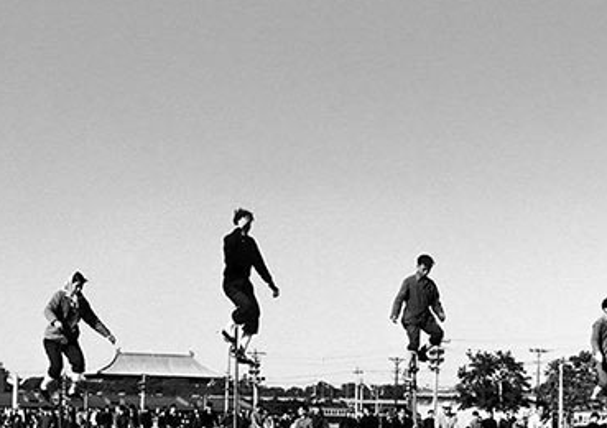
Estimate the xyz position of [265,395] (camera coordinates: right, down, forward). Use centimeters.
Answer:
(-84, 411, 3367)

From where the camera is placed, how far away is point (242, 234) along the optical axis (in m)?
9.27

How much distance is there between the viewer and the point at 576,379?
17.4 m

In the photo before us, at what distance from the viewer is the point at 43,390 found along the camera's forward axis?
472 inches

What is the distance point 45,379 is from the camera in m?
11.7

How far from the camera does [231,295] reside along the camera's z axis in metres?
9.40

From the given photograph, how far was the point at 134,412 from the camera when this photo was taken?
33440mm

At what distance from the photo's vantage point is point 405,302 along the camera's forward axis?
465 inches

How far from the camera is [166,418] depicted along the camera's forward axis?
30662 millimetres

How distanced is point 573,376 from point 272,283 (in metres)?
9.40

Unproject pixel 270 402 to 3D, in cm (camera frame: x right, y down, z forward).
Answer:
(-71, 415, 3286)

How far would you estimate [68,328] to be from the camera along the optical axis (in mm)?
11213

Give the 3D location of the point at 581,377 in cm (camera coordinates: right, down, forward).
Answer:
(301, 178, 1649)
